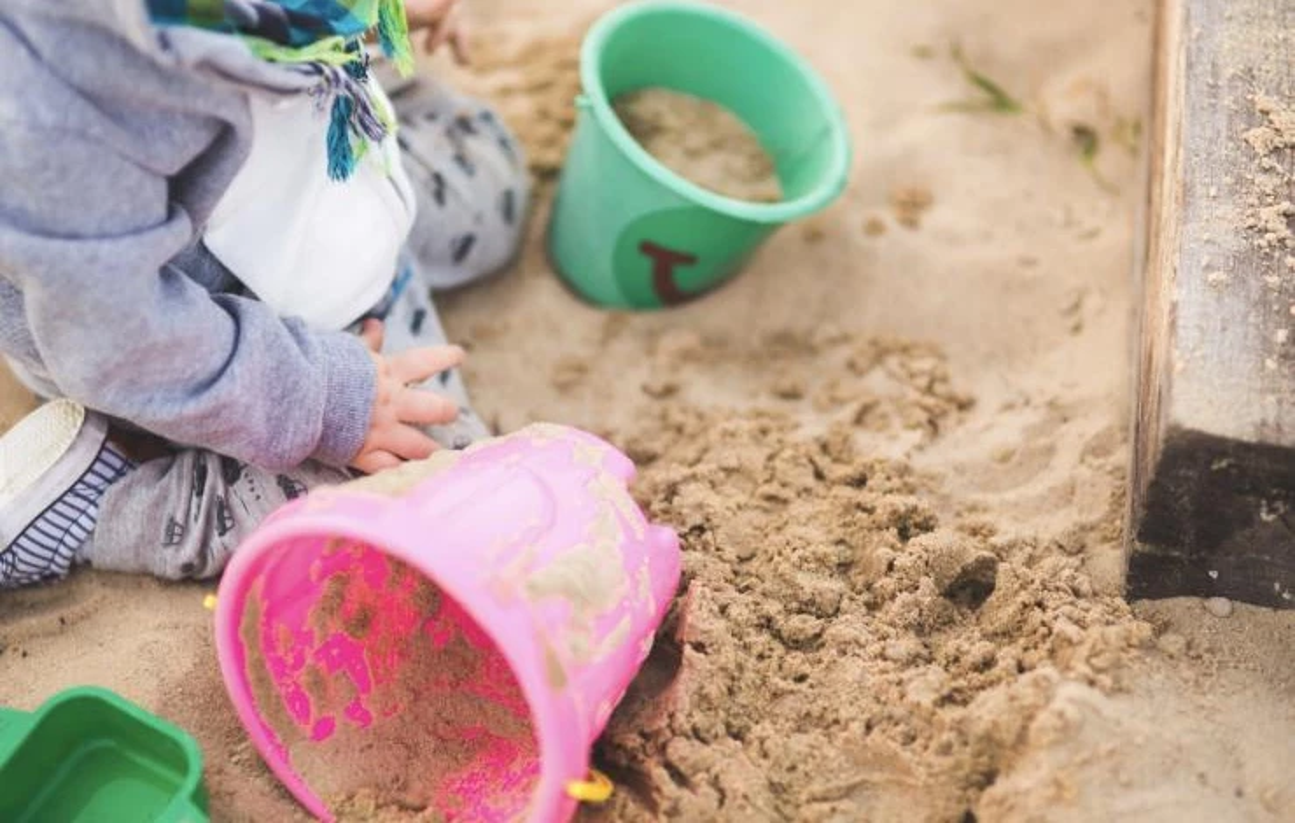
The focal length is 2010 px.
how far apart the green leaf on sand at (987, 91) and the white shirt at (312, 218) 0.53 m
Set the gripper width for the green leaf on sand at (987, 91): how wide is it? 0.03 m
